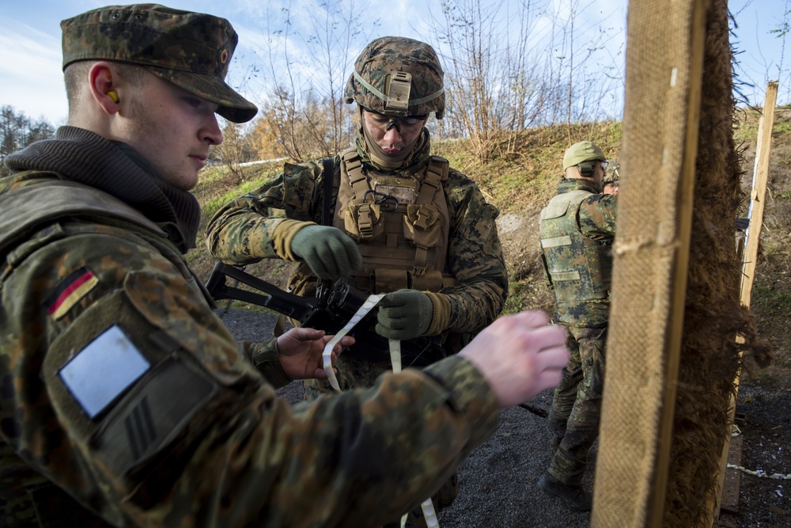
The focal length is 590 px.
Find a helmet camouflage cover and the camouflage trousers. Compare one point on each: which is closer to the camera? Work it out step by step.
Helmet camouflage cover: pixel (397, 78), depth ≈ 183.3 cm
Camouflage trousers: pixel (578, 404), depth ≈ 261.0 cm
Depths: 183.3 < 261.0
Closer: helmet camouflage cover
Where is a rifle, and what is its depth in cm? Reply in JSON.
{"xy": [327, 314], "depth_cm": 169.2}
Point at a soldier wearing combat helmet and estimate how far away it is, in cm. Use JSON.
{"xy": [580, 312], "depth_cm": 270.3}
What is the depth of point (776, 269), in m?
3.80
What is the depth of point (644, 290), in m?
0.88
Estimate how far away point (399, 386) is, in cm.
91.3
